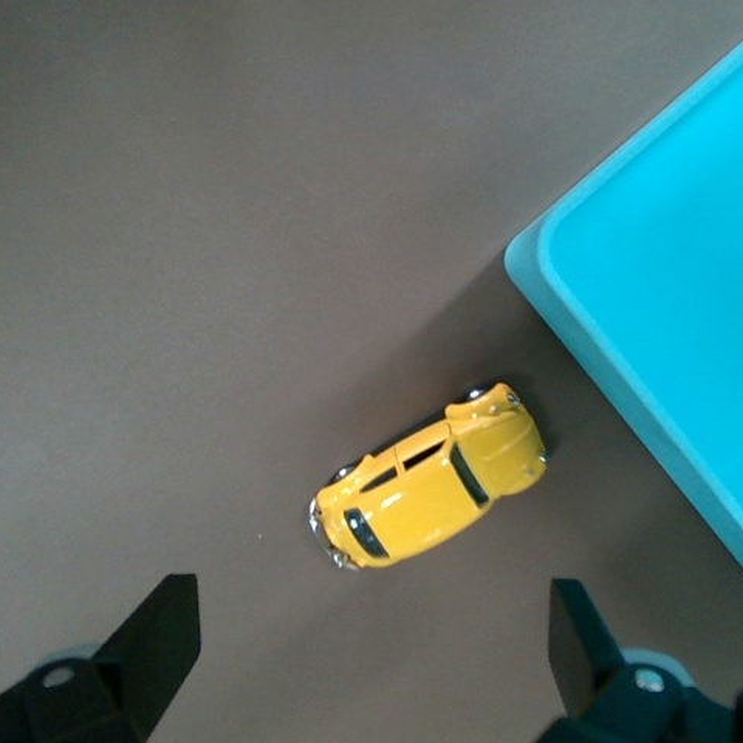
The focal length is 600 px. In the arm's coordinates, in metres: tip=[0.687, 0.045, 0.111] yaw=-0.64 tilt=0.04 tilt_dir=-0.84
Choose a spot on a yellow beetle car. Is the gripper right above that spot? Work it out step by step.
Yellow beetle car: pixel (412, 494)
Where the gripper would land: (381, 494)
Offset right in the image ~ 0.012 m
Offset up in the image ~ 0.000 m
Image right, in the arm's axes = (cos(yaw), sin(yaw)) = (cos(-0.64), sin(-0.64)) = (0.802, -0.597)
Image up, in the arm's axes = (-sin(yaw), cos(yaw)) = (0.597, 0.802)
Move = offset right * image right + offset up * image up = 0.012 * (0.802, -0.597) + 0.000 * (0.597, 0.802) = (0.010, -0.007) m
Goal = tip + move = (0.687, 0.045) + (0.010, -0.007) = (0.697, 0.038) m
Distance to move = sqrt(0.010**2 + (-0.007)**2) = 0.012 m
Lined up (within 0.02 m)? 0.012 < 0.02, so yes
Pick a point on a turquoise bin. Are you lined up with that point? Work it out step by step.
Turquoise bin: pixel (722, 271)
Where the gripper would land: (381, 494)
Offset right in the image ~ 0.158 m
Offset up in the image ~ 0.090 m
Image right, in the arm's axes = (cos(yaw), sin(yaw)) = (cos(-0.64), sin(-0.64)) = (0.802, -0.597)
Image up, in the arm's axes = (-sin(yaw), cos(yaw)) = (0.597, 0.802)
Move = offset right * image right + offset up * image up = 0.158 * (0.802, -0.597) + 0.090 * (0.597, 0.802) = (0.180, -0.022) m
Goal = tip + move = (0.687, 0.045) + (0.180, -0.022) = (0.867, 0.023) m
Distance to move = sqrt(0.180**2 + (-0.022)**2) = 0.181 m
Lined up (within 0.02 m)? 0.181 >= 0.02, so no
